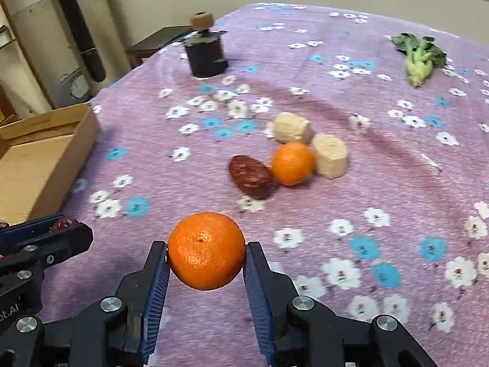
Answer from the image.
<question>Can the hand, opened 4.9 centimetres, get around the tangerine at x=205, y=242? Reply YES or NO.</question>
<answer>YES.</answer>
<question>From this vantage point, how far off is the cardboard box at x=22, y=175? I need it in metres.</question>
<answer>0.318 metres.</answer>
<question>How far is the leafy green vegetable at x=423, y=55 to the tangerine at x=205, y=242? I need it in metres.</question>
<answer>0.420 metres.</answer>
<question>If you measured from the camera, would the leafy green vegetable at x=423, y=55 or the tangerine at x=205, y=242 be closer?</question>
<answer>The tangerine.</answer>
